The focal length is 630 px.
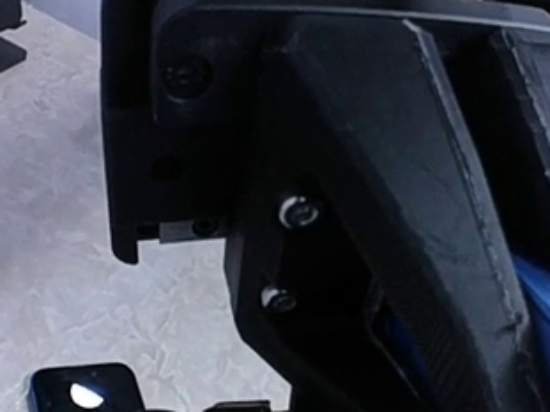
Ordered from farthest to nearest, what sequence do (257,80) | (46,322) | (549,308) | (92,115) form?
(92,115) → (46,322) → (257,80) → (549,308)

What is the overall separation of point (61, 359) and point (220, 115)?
0.350 meters

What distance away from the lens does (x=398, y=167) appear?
73 mm

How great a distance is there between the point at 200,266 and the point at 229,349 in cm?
8.5

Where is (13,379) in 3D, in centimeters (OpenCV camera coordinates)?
(-17.0, 10.7, 36.7)

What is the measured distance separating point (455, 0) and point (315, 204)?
4.1cm

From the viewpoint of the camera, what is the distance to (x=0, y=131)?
0.549 metres

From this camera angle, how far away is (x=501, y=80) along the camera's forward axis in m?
0.085

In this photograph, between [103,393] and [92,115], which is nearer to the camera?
[103,393]

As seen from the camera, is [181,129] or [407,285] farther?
[181,129]

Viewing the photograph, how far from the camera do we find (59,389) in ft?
1.202

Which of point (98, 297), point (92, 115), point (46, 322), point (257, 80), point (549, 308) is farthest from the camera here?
point (92, 115)

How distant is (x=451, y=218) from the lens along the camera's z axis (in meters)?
0.071

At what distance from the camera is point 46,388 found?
14.30 inches

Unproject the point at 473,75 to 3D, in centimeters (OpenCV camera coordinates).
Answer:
(2.9, -2.0, 8.9)

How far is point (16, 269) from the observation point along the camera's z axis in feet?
1.435

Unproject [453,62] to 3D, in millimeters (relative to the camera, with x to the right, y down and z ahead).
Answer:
(26, -22, 90)

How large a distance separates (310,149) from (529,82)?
34 mm

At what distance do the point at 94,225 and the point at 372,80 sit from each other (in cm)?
45.8

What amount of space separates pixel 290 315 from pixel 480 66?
5.1 cm

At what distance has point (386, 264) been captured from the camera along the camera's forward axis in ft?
0.238

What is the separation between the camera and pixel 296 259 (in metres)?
0.096

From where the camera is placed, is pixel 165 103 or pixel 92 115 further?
pixel 92 115
